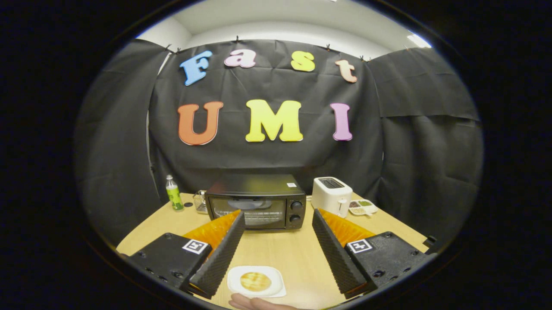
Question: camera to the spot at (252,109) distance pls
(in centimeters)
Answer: 80.7

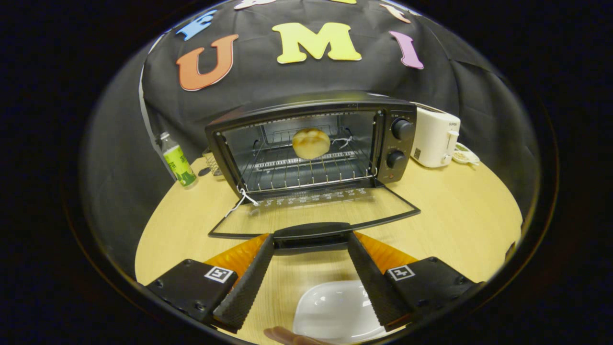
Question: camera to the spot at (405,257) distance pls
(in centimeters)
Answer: 8.5

